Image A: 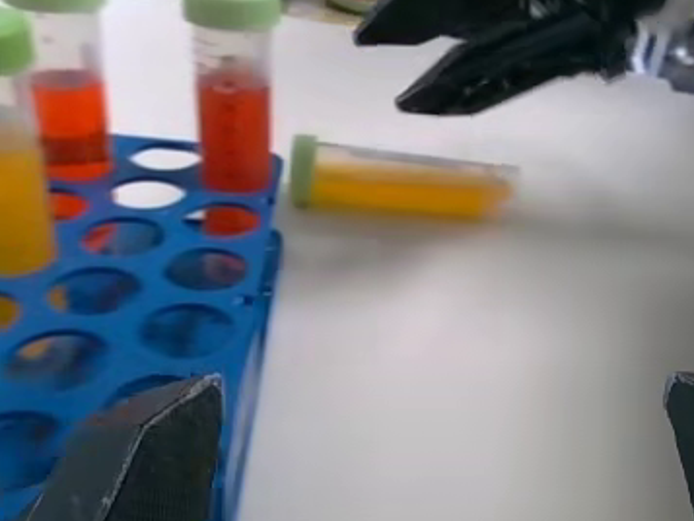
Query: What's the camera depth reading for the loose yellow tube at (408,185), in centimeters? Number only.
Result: 39.2
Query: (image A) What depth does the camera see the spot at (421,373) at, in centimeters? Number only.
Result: 28.4
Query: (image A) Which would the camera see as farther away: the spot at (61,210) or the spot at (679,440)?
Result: spot at (61,210)
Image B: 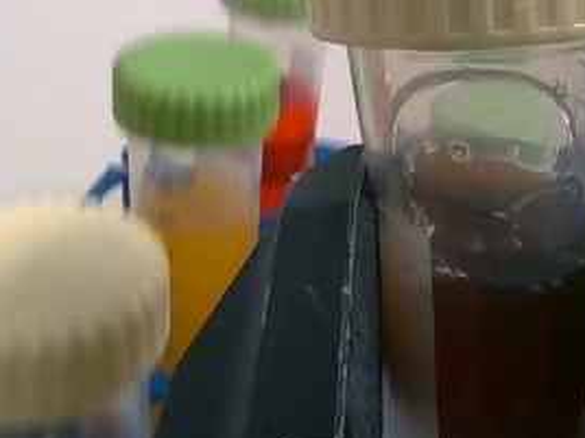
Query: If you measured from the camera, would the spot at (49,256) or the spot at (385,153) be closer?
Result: spot at (385,153)
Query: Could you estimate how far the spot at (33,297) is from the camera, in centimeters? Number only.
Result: 12.9
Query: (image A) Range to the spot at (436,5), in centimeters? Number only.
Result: 35.3
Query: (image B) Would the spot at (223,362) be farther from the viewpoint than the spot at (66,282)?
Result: no
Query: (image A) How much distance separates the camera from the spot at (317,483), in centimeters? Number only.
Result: 23.5
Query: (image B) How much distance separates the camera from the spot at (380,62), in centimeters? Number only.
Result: 7.8
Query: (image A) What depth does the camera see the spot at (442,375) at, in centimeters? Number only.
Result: 28.4
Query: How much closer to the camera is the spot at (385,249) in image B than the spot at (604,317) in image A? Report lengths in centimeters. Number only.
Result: 23.9
